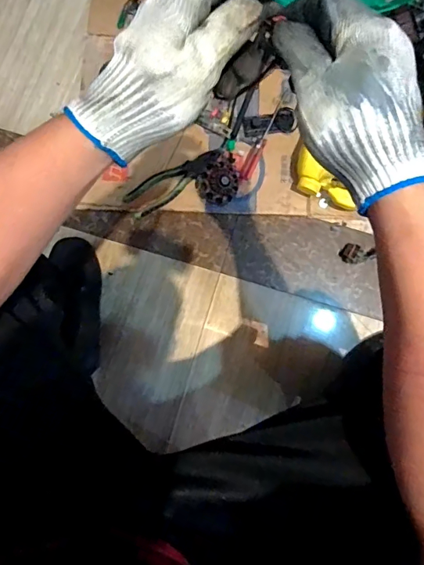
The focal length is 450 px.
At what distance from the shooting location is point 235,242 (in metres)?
0.83

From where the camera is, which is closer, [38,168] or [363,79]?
[363,79]

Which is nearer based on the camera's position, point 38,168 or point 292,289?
point 38,168

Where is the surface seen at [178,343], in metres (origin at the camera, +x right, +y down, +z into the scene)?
(-0.056, 0.102, 0.817)

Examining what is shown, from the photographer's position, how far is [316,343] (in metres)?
0.79

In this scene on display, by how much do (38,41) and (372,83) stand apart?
2.928 ft

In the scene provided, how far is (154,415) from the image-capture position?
2.631 ft

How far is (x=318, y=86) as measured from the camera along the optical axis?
0.24 m

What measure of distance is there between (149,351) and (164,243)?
7.67 inches

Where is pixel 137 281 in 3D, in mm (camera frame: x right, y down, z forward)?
(-133, -8, 829)

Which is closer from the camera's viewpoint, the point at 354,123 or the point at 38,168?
the point at 354,123

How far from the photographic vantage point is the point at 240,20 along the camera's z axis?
0.840ft

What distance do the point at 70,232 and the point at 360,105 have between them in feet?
2.25

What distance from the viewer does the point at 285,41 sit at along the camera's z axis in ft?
0.85

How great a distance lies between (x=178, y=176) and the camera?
820 mm

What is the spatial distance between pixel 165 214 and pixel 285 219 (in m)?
0.23

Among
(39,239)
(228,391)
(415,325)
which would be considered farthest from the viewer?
(228,391)

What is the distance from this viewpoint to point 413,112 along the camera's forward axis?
0.23 metres

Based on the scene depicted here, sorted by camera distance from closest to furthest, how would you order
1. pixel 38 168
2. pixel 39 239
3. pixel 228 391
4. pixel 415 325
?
pixel 415 325
pixel 38 168
pixel 39 239
pixel 228 391

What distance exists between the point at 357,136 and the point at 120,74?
14.5 centimetres

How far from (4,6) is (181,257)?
0.68 metres

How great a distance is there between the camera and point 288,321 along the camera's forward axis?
81.3cm

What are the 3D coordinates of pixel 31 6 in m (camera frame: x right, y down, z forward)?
(-0.387, -0.597, 0.914)
